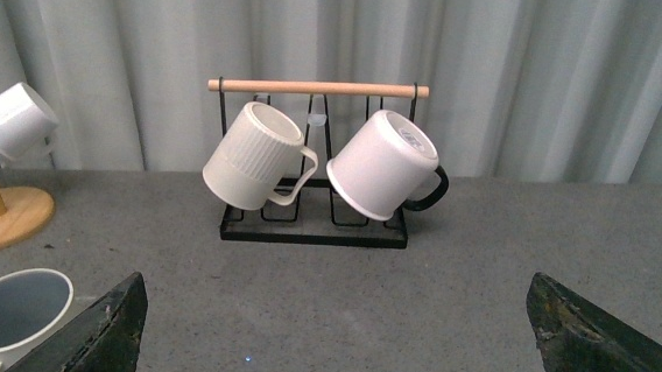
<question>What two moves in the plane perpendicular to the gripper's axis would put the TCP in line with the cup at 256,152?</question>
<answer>0.043 m to the left, 0.146 m down.</answer>
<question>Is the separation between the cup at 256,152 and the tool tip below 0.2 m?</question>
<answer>No.</answer>
